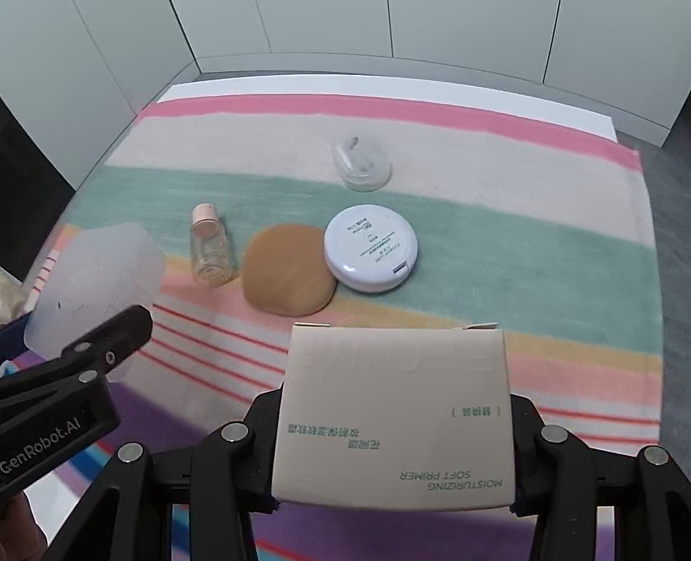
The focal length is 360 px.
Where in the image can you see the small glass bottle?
(211,252)

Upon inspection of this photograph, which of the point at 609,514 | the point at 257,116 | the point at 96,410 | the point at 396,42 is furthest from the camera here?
the point at 396,42

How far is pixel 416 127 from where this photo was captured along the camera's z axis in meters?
0.29

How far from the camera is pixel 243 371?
0.711 feet

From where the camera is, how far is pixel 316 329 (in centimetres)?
9.3

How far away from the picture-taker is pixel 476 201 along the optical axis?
24.2cm

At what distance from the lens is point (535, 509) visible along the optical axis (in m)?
0.06

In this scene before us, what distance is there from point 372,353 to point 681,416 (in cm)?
82.7

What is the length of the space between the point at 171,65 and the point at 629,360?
1661 millimetres

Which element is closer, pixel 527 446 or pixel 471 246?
pixel 527 446

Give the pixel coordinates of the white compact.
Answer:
(372, 249)

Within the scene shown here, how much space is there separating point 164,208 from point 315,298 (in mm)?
184

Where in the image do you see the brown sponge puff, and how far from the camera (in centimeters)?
(288, 276), 22.3 centimeters

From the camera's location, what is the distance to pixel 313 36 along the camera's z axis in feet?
3.34

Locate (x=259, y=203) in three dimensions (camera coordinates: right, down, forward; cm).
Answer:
(-6.8, -5.9, 27.6)

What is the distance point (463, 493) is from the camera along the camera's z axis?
6.6 centimetres

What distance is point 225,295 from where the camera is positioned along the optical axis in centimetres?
24.4

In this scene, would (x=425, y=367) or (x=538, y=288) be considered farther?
(x=538, y=288)

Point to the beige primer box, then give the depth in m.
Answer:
[394,417], 0.078 m

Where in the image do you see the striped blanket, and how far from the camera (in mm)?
[507,181], 245 mm

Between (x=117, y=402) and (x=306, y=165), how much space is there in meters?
0.24

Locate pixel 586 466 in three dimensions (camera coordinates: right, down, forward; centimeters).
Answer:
(5.0, 4.1, 5.8)

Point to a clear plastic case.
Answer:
(360, 164)
